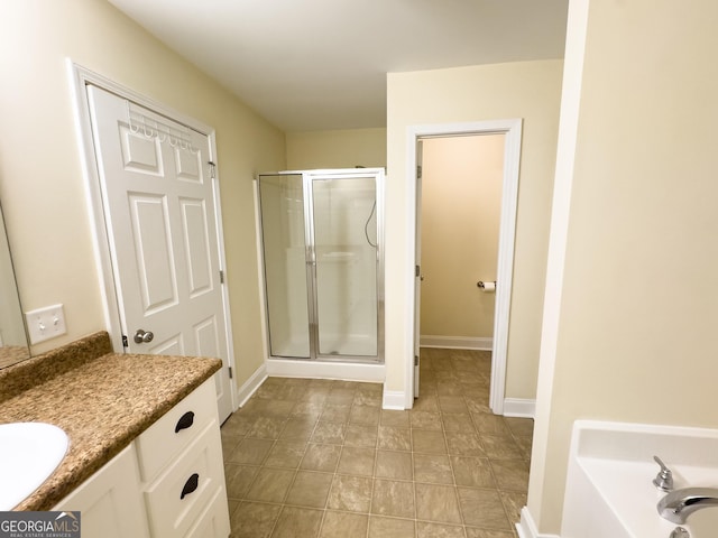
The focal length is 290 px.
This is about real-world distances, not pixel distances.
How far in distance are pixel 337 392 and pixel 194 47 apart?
8.25ft

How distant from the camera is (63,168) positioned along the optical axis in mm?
1092

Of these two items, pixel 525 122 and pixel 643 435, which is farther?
pixel 525 122

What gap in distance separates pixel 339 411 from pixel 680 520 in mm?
1766

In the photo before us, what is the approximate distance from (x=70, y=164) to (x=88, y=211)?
180mm

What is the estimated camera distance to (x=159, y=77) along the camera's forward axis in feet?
4.95

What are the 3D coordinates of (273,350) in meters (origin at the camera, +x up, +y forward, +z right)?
(-0.78, 2.78, -0.82)

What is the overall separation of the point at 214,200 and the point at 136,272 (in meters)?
0.76

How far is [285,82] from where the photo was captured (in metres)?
1.97

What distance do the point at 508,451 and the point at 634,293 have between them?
4.34 feet

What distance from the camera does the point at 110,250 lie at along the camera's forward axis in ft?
4.15

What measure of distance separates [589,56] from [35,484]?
177cm

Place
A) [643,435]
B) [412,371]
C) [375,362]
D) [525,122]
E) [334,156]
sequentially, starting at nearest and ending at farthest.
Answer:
1. [643,435]
2. [525,122]
3. [412,371]
4. [375,362]
5. [334,156]

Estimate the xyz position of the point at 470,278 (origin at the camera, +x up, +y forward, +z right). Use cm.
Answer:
(-10, 318, 122)

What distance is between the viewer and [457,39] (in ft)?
5.09

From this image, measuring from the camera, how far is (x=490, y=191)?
118 inches

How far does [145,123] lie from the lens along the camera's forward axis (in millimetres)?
1420

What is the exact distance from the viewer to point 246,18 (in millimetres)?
1354

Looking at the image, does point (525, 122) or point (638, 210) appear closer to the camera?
point (638, 210)

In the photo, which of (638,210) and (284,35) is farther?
(284,35)

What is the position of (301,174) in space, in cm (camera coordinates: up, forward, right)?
(85, 262, -52)

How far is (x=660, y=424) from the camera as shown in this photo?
1050 millimetres

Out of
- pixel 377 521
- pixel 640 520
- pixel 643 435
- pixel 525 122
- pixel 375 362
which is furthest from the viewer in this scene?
pixel 375 362
